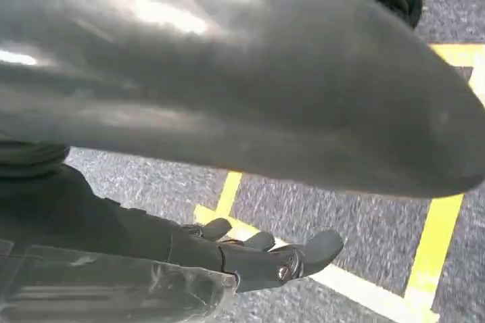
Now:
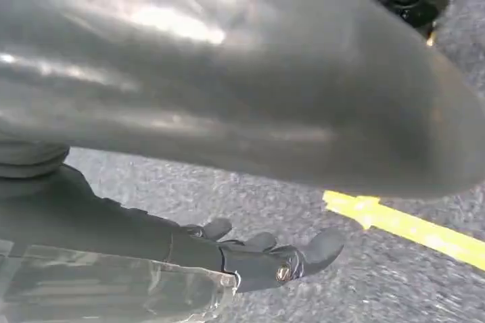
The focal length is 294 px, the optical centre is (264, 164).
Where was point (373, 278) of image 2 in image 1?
out of view
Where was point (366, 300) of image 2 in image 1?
out of view
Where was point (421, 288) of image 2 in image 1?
out of view
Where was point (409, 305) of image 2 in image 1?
out of view
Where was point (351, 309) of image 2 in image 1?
out of view
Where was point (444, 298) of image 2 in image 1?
out of view
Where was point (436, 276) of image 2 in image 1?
out of view
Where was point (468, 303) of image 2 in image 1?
out of view
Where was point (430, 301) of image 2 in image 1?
out of view
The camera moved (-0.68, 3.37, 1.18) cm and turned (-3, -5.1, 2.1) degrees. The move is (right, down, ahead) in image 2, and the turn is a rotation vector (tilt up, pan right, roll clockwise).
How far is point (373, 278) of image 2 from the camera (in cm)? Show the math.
Match in image 1: out of view, so can't triangulate
Estimated depth: about 27.6 cm
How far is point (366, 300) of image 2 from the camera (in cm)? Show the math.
Match in image 1: out of view, so can't triangulate
Estimated depth: about 27.5 cm
